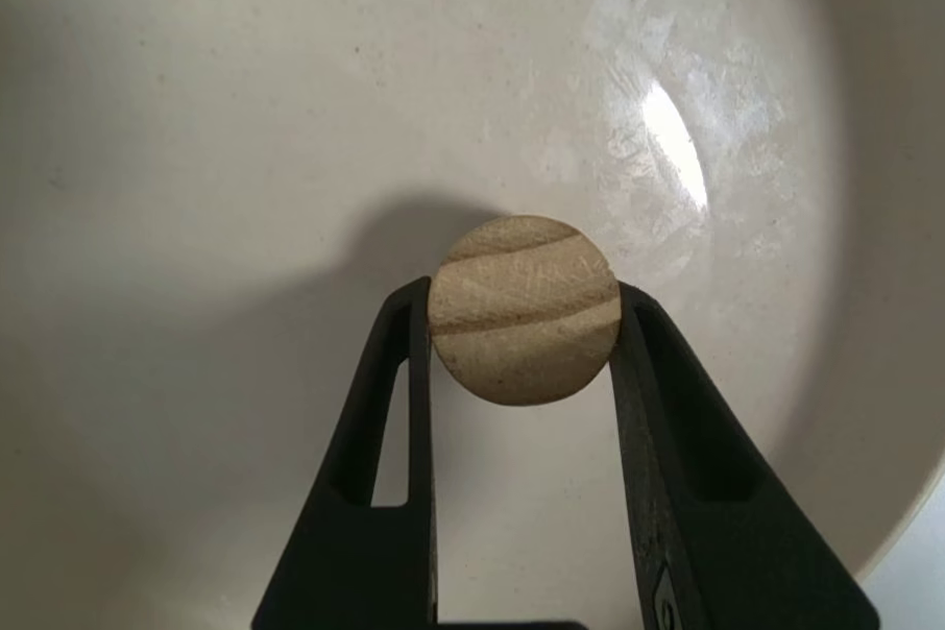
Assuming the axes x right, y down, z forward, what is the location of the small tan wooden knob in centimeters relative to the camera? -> [1.1, -0.3, 10.9]
